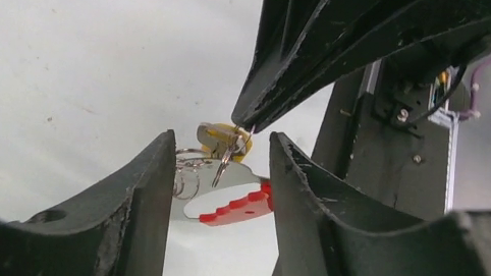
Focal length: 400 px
Prompt: Work out how far the yellow-tagged key at <224, 140> is from the camera's viewpoint. Use a full sentence.
Response: The camera sees the yellow-tagged key at <224, 140> at a depth of 0.186 m.

